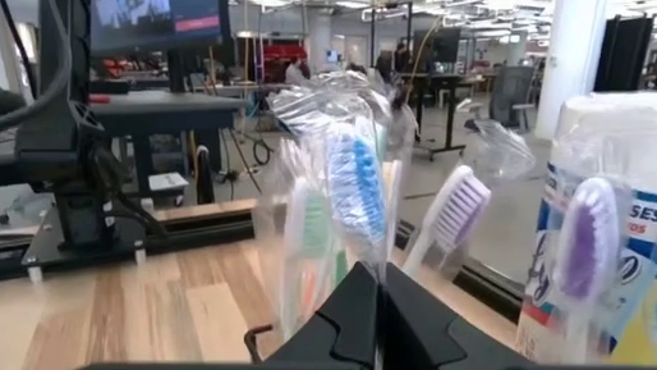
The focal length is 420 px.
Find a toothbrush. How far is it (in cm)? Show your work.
Pixel: (464, 195)
Opposite edges: (427, 214), (468, 237)
Apparent span = √((468 - 427)² + (237 - 214)²) = 47 px
Real span ≈ 1.8 cm
Distance from the camera = focal length · real span / apparent span = 420 · 1.8 / 47 = 16.1 cm
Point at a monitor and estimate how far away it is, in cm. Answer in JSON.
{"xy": [157, 13], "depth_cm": 89.3}
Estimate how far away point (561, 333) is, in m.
0.200
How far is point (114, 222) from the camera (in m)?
0.542
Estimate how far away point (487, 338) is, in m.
0.066
